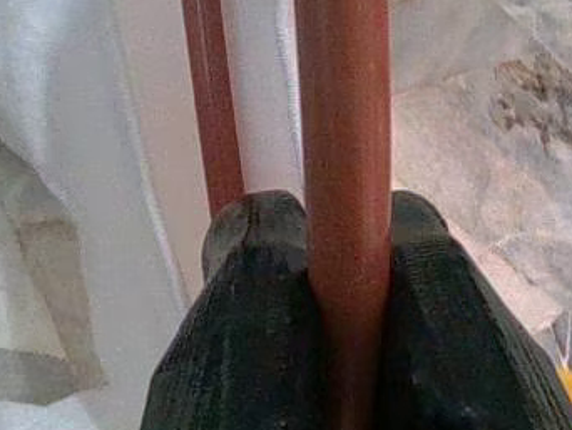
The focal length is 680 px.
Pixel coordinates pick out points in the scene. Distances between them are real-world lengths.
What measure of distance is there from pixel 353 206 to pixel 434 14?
2.986 ft

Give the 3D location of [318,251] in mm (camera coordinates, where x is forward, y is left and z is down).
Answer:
(67, -3, 4)

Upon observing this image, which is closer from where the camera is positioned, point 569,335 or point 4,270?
point 4,270

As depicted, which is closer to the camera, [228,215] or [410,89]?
[228,215]

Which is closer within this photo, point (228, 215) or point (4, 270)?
point (228, 215)

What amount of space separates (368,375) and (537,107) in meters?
0.984

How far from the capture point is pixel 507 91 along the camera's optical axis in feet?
3.125

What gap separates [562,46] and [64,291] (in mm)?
770

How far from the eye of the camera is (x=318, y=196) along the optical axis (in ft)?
0.214

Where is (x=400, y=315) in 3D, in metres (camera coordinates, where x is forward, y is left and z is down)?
(0.066, -0.011, 0.010)

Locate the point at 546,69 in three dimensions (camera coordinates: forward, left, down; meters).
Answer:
(0.978, -0.379, -0.213)

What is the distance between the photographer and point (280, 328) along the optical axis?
63mm

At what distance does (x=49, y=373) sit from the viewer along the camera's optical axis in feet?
2.442

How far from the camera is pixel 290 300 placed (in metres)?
0.066

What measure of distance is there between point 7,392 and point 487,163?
0.665 meters

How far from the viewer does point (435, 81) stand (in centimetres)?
91.0

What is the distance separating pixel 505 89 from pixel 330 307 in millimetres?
954

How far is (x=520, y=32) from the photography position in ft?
3.160

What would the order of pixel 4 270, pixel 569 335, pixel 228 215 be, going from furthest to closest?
1. pixel 569 335
2. pixel 4 270
3. pixel 228 215

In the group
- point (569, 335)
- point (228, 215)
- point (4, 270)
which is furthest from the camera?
point (569, 335)

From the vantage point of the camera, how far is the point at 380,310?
69 mm

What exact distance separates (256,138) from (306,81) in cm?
7.2

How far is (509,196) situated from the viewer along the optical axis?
95.1 centimetres
